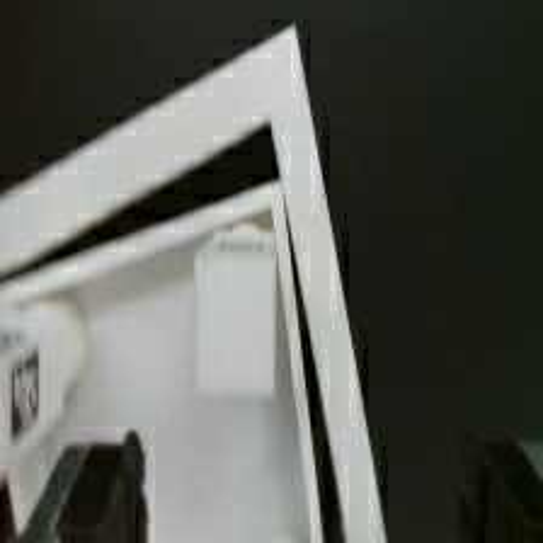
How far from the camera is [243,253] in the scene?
152 millimetres

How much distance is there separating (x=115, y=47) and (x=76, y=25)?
2.3cm

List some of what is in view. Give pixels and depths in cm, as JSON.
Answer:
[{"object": "leg", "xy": [44, 364], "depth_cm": 18.9}]

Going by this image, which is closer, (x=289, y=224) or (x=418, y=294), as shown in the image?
(x=289, y=224)

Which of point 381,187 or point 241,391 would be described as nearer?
point 241,391

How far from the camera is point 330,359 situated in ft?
0.68

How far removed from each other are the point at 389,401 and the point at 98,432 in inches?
7.03

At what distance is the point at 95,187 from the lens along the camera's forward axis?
199 millimetres

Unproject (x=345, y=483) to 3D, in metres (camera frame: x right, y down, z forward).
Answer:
(0.039, 0.067, 0.211)

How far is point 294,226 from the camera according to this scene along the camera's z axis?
0.660 ft

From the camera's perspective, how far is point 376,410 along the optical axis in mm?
240

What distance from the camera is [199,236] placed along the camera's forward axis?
0.23 m

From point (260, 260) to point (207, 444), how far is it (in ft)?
0.39

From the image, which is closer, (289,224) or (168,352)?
(289,224)

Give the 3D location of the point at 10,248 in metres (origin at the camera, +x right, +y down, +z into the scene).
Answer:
(-0.140, -0.006, 0.203)

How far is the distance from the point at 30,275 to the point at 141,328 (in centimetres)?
6.3

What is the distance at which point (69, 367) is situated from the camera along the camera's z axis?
0.21 metres

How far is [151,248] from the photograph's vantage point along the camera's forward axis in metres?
0.20
